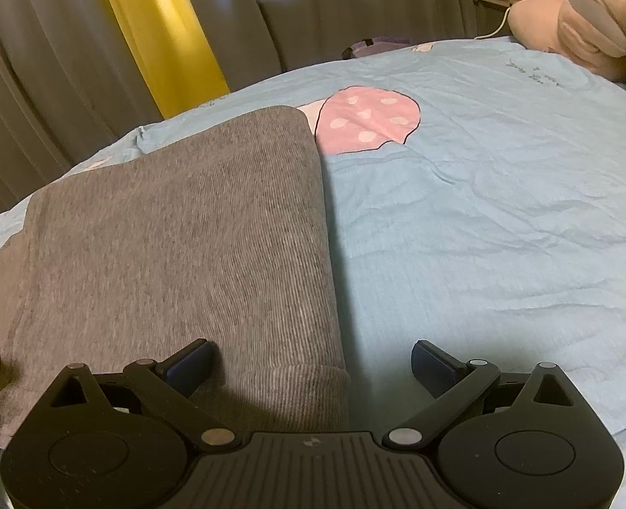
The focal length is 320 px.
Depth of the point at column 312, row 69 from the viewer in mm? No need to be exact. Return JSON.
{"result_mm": 426}
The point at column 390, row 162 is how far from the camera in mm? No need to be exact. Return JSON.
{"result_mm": 231}
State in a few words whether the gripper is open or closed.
It is open.
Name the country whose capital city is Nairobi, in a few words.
Kenya
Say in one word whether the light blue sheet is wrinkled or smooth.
Wrinkled
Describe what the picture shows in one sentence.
A black two-fingered gripper is held over a light blue bed sheet with a brown-grey piece of fabric lying on it, in front of grey and yellow curtains.
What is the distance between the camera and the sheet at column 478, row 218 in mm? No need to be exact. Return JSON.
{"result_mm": 185}
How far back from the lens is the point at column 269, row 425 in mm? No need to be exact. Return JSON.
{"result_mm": 111}
